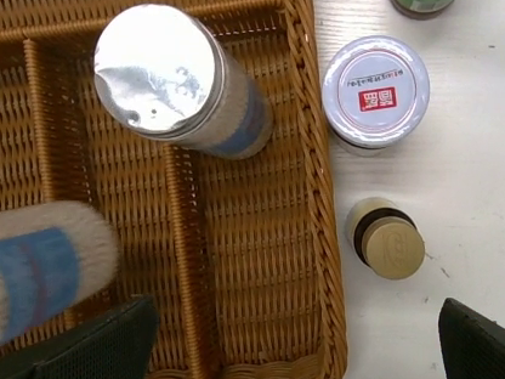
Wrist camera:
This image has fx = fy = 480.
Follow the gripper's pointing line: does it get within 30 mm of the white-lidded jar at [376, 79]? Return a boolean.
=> false
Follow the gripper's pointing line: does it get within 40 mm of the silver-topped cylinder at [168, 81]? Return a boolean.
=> false
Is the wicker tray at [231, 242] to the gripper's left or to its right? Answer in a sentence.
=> The lateral correction needed for the wicker tray at [231, 242] is to the left.
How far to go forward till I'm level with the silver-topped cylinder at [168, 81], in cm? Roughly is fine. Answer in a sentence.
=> Projected onto the approach axis, the distance from the fingertips to the silver-topped cylinder at [168, 81] comes to 11 cm.
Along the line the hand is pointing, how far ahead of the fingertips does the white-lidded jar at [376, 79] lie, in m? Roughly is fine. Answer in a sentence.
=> The white-lidded jar at [376, 79] lies ahead of the gripper tips, along the gripper axis, by 0.16 m.
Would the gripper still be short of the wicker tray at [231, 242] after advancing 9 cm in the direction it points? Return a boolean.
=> true
